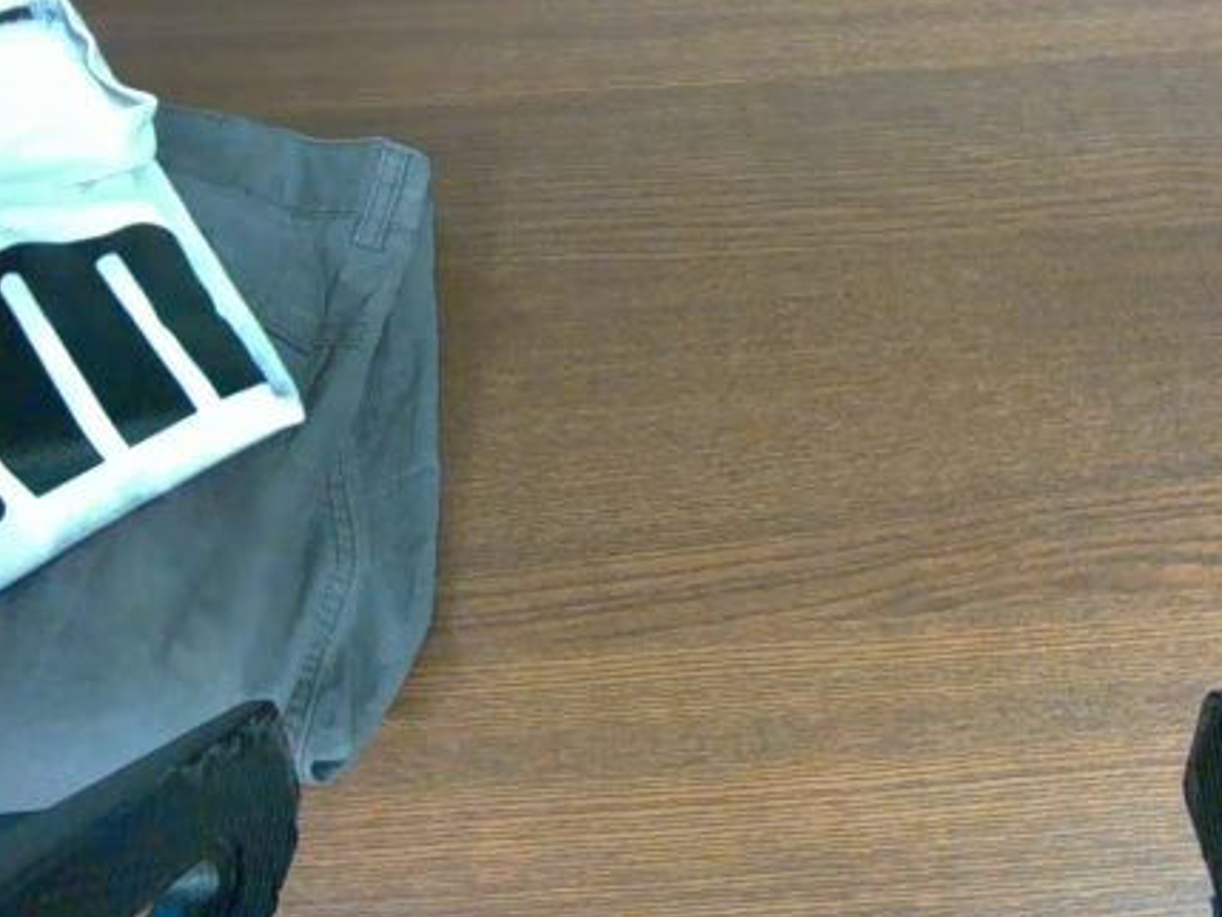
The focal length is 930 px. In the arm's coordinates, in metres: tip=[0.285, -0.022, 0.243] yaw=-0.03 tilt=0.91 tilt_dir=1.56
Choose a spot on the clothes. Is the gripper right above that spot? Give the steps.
Clothes: pixel (7, 192)
Going straight down, the gripper lands at: (755, 832)
Gap right in the image ~ -0.252 m
Gap up in the image ~ 0.189 m
Image right, in the arm's axes = (cos(yaw), sin(yaw)) = (cos(-0.03), sin(-0.03)) = (1.000, -0.030)
Image up, in the arm's axes = (-sin(yaw), cos(yaw)) = (0.030, 1.000)
Move = gap right * image right + gap up * image up = -0.252 * (1.000, -0.030) + 0.189 * (0.030, 1.000) = (-0.246, 0.197) m
New position = tip + move = (0.285, -0.022) + (-0.246, 0.197) = (0.039, 0.175) m
Distance to move = sqrt((-0.246)**2 + 0.197**2) = 0.315 m
Lined up (within 0.02 m)? 0.315 >= 0.02, so no
